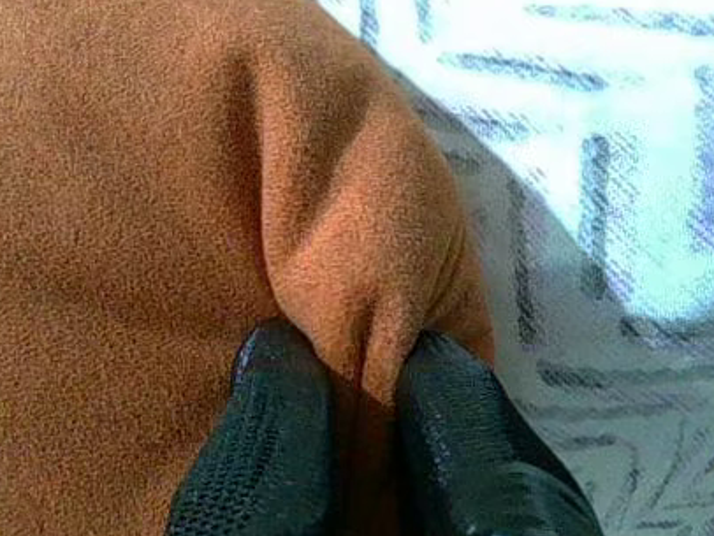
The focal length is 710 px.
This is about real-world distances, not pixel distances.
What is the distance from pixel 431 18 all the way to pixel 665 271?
59 mm

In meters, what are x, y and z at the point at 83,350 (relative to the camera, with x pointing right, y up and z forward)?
(-0.035, -0.011, 0.089)

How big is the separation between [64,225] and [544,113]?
0.076m

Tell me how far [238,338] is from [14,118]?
41 mm

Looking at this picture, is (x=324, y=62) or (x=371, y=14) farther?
(x=371, y=14)

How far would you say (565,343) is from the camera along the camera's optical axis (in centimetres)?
12.1

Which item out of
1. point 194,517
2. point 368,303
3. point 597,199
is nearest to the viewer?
point 194,517

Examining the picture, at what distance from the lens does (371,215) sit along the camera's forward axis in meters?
0.086

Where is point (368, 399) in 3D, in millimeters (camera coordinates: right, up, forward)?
(1, -16, 86)

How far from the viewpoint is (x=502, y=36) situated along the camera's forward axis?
0.123 m

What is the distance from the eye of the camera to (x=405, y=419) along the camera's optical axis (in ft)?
0.261

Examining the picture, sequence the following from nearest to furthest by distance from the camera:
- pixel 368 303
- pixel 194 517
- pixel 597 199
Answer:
pixel 194 517 → pixel 368 303 → pixel 597 199

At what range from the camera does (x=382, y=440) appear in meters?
0.086

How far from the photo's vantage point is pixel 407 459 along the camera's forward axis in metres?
0.076

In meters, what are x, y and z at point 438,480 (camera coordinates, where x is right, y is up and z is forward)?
(0.008, -0.020, 0.066)

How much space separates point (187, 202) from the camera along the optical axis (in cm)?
9.3

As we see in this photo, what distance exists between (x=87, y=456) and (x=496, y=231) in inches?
2.87

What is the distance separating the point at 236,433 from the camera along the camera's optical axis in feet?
0.239

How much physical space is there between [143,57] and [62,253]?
0.093ft

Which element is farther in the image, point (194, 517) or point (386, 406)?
point (386, 406)

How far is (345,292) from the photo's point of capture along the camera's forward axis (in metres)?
0.085

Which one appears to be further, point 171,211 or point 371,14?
point 371,14

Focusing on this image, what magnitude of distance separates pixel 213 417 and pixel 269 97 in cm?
4.3
